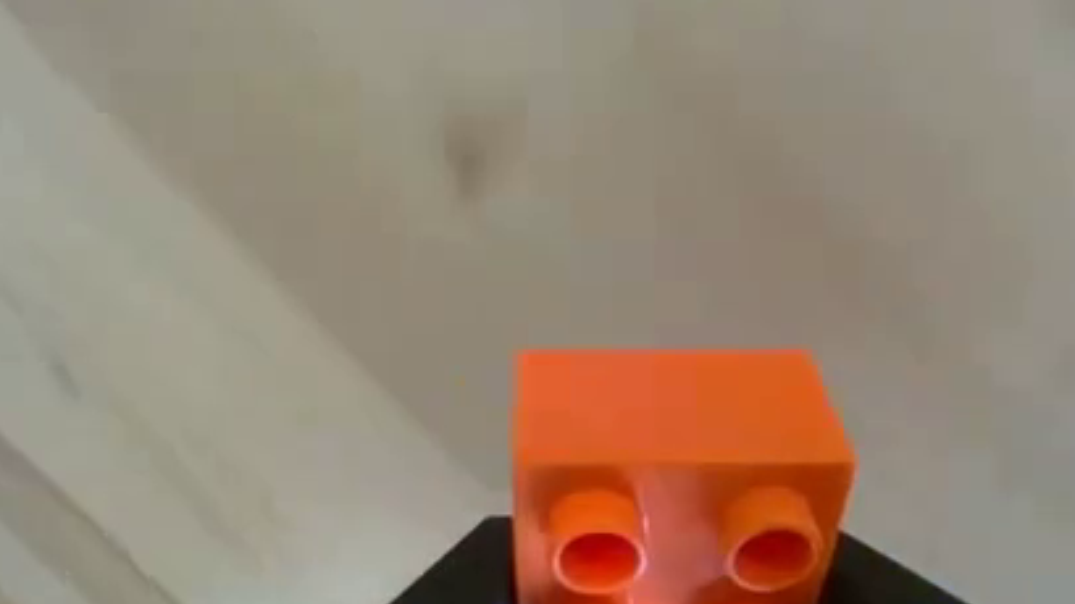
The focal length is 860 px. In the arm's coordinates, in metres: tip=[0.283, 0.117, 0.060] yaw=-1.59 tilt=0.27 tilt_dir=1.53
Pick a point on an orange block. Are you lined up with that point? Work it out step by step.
Orange block: pixel (684, 466)
Spot straight below the gripper: (655, 562)
Offset right in the picture: about 0.006 m
Offset up in the picture: about 0.024 m
Picture right, in the arm's axes = (cos(yaw), sin(yaw)) = (cos(-1.59), sin(-1.59)) = (-0.019, -1.000)
Picture up, in the arm's axes = (-sin(yaw), cos(yaw)) = (1.000, -0.019)
Move = offset right * picture right + offset up * picture up = 0.006 * (-0.019, -1.000) + 0.024 * (1.000, -0.019) = (0.024, -0.006) m
Target = tip + move = (0.283, 0.117) + (0.024, -0.006) = (0.307, 0.111) m
Length of the move = sqrt(0.024^2 + (-0.006)^2) = 0.025 m
Lined up (within 0.02 m)? 0.025 >= 0.02, so no
